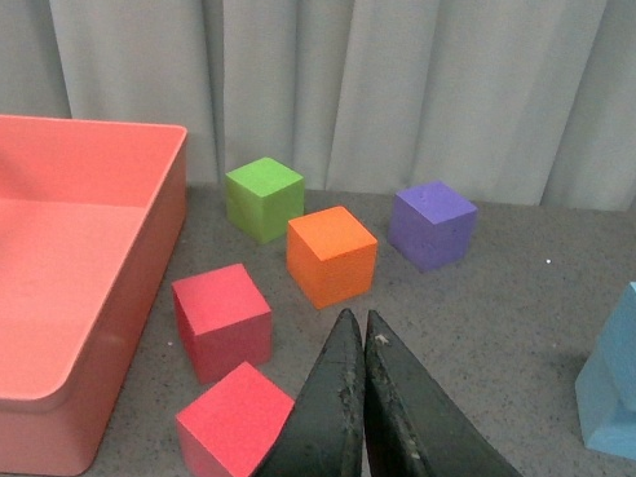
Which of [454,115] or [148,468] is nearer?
[148,468]

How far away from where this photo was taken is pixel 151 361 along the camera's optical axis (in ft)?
1.354

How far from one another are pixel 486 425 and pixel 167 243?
32.1 centimetres

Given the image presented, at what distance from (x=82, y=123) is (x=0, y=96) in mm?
138

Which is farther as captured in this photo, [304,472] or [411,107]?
[411,107]

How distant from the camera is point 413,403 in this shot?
74mm

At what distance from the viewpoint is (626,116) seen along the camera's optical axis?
577mm

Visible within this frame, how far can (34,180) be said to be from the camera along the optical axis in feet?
1.850

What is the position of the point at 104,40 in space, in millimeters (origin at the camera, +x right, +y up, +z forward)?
(-228, 210, 538)

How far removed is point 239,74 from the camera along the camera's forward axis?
21.72 inches

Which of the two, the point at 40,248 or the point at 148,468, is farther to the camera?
the point at 40,248

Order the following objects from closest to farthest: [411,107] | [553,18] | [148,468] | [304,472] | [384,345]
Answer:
1. [304,472]
2. [384,345]
3. [148,468]
4. [553,18]
5. [411,107]

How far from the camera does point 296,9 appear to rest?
1.719ft

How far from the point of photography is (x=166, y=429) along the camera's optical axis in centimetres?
36.3

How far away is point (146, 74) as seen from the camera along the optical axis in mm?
560

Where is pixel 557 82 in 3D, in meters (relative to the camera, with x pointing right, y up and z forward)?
(0.254, 0.166, 0.549)

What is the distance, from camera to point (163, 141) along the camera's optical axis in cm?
53.5

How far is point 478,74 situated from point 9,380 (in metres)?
0.524

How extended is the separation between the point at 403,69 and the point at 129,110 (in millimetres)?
312

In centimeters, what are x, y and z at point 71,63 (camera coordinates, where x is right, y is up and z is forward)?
(-27.0, 19.2, 55.4)

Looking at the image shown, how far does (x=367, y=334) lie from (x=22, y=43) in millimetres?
612

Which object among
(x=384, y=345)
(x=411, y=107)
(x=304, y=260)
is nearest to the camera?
(x=384, y=345)

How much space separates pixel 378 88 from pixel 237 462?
0.407m
